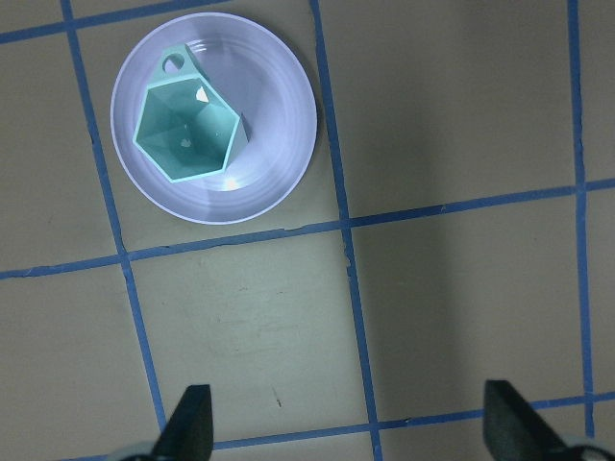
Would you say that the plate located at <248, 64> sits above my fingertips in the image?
Yes.
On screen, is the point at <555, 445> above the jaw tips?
No.
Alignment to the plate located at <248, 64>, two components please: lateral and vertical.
Left: 75 millimetres, up: 189 millimetres.
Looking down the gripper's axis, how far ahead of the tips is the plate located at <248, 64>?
Roughly 297 millimetres.
